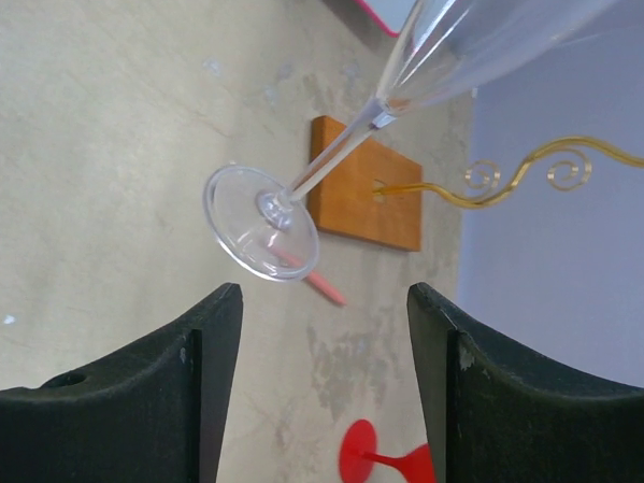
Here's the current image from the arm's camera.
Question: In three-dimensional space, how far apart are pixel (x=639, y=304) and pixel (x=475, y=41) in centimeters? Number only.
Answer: 60.9

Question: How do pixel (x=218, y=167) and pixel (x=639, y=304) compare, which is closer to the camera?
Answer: pixel (x=218, y=167)

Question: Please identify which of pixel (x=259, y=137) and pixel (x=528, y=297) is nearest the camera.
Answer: pixel (x=259, y=137)

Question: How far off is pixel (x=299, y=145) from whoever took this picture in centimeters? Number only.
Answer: 48.8

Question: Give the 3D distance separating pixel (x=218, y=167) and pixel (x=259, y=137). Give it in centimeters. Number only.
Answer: 6.0

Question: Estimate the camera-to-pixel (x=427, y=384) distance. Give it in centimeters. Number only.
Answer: 12.2

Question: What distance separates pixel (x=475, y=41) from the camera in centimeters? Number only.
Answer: 15.6

